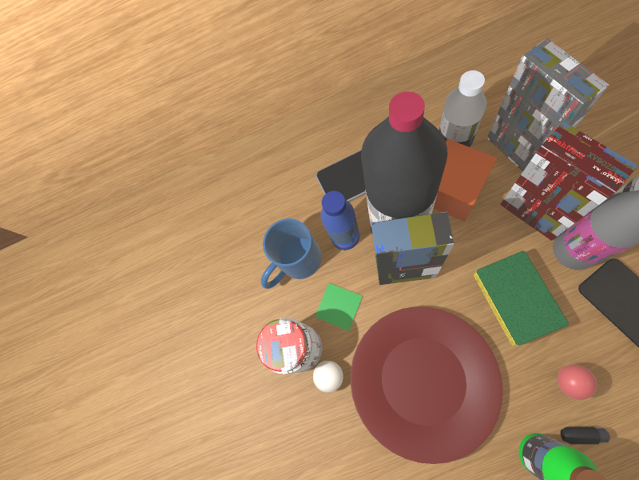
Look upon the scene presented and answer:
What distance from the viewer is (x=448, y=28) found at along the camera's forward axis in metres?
0.87

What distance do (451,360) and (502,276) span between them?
0.450ft

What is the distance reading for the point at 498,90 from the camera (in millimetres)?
668

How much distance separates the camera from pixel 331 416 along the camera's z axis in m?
0.56

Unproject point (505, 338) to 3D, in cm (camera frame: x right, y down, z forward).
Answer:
(26.1, 13.8, 55.3)

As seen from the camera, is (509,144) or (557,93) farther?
(509,144)

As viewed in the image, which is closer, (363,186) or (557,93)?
(557,93)

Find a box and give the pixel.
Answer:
(542,101)

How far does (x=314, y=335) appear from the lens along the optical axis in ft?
1.79

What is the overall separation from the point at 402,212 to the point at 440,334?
0.21 metres

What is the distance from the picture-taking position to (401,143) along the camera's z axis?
0.36 meters

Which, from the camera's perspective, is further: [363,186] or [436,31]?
[436,31]

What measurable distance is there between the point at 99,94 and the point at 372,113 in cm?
47.6

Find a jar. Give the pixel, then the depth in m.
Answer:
[288, 346], 0.486 m

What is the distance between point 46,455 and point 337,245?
56.0 cm

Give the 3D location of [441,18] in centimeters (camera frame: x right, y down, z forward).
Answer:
(25.9, -47.1, 83.5)

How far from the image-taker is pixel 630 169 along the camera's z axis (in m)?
0.42

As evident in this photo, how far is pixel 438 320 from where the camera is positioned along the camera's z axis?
22.13 inches

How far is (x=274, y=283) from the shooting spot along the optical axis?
0.60 meters

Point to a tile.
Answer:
(339, 306)
